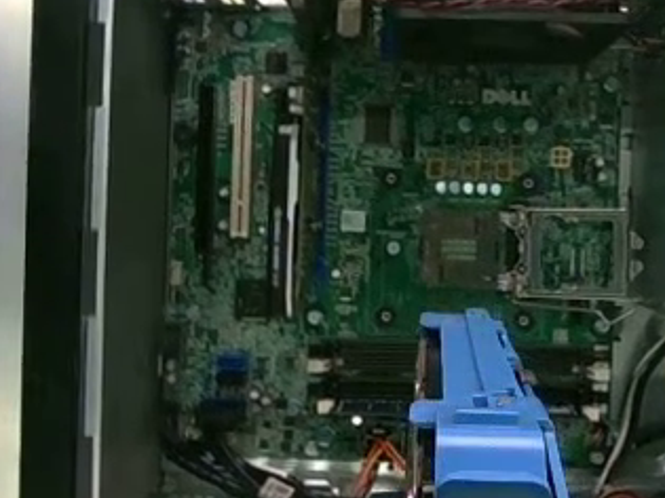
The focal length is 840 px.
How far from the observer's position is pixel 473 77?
0.45 metres

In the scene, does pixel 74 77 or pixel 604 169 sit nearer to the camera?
pixel 74 77

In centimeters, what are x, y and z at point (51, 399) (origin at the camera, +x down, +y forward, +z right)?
(5.4, 31.5, -9.9)

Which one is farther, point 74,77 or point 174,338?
point 174,338

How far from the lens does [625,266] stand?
42.2 centimetres

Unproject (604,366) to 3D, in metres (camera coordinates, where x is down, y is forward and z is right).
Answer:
(0.062, 0.435, 0.145)

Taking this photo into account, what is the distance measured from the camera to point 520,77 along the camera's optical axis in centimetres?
44.3

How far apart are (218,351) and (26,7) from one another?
0.23 m

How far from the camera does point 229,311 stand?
0.47m

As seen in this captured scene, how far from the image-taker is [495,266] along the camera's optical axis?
44.9 cm

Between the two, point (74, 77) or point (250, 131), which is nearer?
point (74, 77)

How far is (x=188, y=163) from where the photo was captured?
1.521ft

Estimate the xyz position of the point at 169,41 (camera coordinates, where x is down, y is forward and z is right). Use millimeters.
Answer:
(-109, 443, -84)

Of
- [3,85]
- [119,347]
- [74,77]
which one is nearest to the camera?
[74,77]

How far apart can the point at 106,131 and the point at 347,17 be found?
0.535 ft

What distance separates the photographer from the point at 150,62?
39.9 cm

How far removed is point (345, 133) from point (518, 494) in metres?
0.34

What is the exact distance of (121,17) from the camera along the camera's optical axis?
325mm

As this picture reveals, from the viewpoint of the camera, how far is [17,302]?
500 millimetres

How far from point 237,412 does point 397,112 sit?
18.3cm

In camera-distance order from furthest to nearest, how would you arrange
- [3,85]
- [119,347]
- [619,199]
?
1. [3,85]
2. [619,199]
3. [119,347]

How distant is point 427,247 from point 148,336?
0.15m

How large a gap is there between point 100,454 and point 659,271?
256mm
